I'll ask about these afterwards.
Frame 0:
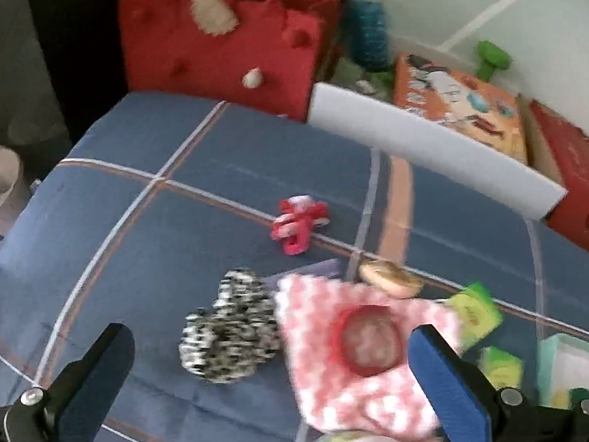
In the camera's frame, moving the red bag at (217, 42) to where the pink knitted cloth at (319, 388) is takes 10.5 centimetres right, 36.6 centimetres down and 17.8 centimetres back.
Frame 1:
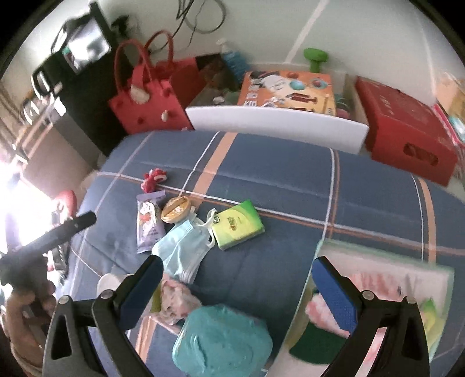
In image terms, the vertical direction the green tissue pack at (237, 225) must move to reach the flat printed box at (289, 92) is up.
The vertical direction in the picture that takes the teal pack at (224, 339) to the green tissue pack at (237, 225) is up.
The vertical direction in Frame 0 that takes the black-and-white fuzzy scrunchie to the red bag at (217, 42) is up.
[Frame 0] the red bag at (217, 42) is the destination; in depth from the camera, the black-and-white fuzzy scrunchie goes farther
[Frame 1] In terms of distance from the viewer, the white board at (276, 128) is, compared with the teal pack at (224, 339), farther.
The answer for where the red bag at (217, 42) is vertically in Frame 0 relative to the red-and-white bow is up.
